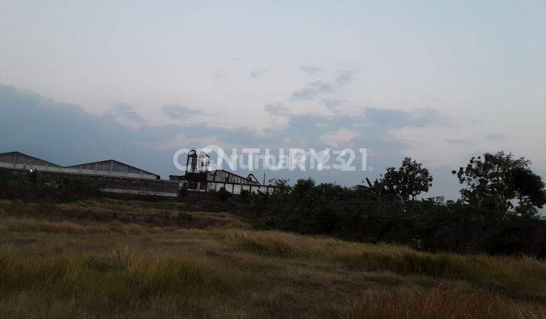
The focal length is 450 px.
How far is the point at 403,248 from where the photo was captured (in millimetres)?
16500

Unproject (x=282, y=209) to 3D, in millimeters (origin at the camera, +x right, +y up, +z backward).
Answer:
(865, -4534, -40688)

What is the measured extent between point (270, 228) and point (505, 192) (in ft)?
51.6

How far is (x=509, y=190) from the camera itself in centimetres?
2514

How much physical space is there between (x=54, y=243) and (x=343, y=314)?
416 inches

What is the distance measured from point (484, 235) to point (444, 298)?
14.8 m

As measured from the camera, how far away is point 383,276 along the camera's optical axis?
10250 mm

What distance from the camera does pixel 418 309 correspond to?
5.30 meters

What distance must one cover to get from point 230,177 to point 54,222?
181 feet

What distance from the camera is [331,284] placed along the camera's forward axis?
8977mm

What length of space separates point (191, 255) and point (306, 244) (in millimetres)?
7722

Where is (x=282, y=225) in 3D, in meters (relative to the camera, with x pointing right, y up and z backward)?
(0.72, -5.02, -33.75)

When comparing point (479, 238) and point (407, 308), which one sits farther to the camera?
point (479, 238)

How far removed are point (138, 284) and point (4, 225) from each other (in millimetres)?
15556

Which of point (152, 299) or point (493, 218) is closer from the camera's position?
point (152, 299)

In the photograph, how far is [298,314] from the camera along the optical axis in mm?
6277

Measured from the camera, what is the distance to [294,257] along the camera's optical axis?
1426cm

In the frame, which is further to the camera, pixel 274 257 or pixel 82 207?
pixel 82 207

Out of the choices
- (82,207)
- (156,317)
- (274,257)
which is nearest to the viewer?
(156,317)

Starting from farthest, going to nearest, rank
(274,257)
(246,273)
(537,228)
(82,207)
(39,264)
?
(82,207), (537,228), (274,257), (246,273), (39,264)

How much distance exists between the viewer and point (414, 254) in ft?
41.1

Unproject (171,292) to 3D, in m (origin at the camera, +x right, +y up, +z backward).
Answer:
(-1.53, -2.02, -6.76)

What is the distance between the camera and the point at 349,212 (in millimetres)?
30797
